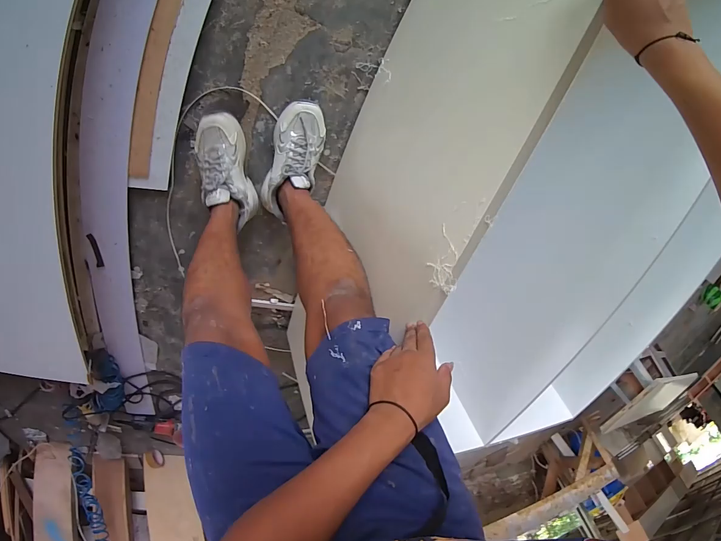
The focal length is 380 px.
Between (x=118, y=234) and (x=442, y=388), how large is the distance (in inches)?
31.87

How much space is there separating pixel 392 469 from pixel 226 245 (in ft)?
1.446

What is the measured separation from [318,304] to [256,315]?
0.607m

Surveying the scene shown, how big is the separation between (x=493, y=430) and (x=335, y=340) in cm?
74.5

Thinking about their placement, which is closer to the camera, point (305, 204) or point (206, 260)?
point (206, 260)

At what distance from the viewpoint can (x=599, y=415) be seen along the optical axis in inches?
130.88

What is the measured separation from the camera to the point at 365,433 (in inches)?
13.76

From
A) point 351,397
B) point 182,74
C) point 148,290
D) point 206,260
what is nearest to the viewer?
point 351,397

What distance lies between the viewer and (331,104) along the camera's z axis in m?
0.764

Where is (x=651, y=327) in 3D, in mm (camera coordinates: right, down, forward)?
(961, 180, 973)

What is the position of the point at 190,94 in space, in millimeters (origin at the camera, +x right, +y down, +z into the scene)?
(-360, -359, 660)

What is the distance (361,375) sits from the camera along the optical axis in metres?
0.434

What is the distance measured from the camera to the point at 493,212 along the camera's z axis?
1.317ft

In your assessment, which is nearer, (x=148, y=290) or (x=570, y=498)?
(x=148, y=290)

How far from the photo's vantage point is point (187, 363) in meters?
0.402

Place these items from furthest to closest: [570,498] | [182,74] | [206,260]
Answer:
[570,498] → [182,74] → [206,260]

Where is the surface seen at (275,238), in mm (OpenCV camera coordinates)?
(-218, -83, 947)

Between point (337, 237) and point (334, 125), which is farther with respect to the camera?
point (334, 125)

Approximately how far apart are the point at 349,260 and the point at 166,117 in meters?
0.494

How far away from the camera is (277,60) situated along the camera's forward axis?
0.670m

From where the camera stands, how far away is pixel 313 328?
1.724 feet

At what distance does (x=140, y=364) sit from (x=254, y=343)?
91.5 centimetres

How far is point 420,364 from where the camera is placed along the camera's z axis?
16.35 inches
